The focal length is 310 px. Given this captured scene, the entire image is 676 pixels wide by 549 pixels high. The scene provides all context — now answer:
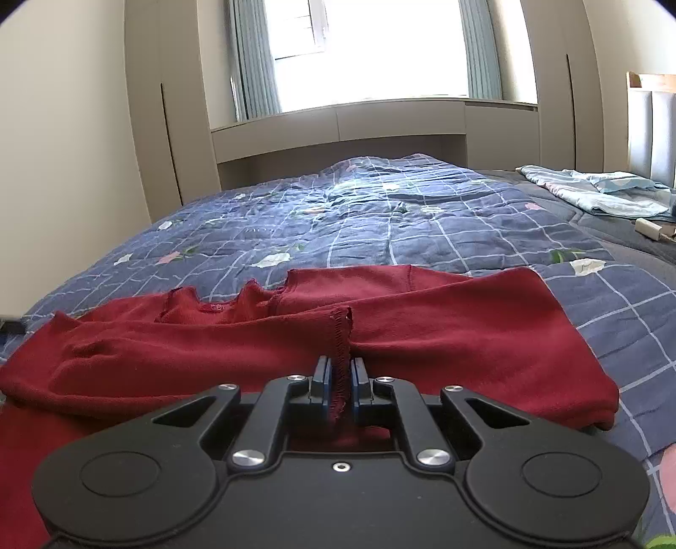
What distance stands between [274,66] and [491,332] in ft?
7.148

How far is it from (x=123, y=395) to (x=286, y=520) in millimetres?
162

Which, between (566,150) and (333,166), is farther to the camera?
(566,150)

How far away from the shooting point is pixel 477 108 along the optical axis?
1.357m

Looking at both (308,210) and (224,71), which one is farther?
(224,71)

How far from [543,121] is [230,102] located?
1921mm

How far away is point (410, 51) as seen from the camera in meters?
1.678

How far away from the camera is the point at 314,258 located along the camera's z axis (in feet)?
1.153

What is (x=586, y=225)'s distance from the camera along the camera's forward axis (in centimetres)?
46.3

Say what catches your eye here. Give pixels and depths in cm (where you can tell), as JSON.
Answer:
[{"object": "light blue folded cloth", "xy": [592, 194], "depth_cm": 59.4}, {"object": "red garment", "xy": [465, 330]}, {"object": "bright window", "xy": [380, 42]}, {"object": "beige built-in ledge", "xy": [338, 123], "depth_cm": 145.7}]

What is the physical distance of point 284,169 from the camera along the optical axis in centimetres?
175.5

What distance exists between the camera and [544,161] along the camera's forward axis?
1.437 meters

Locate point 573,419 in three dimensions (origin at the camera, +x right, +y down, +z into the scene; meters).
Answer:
(0.094, 0.052, 0.095)

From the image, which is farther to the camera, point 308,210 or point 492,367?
point 308,210

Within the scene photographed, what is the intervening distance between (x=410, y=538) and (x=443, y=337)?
133 mm

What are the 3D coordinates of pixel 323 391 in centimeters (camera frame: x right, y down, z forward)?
(-0.6, 3.3, 10.1)

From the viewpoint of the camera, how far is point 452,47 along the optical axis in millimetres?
1610

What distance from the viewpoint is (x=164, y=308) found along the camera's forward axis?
0.953ft
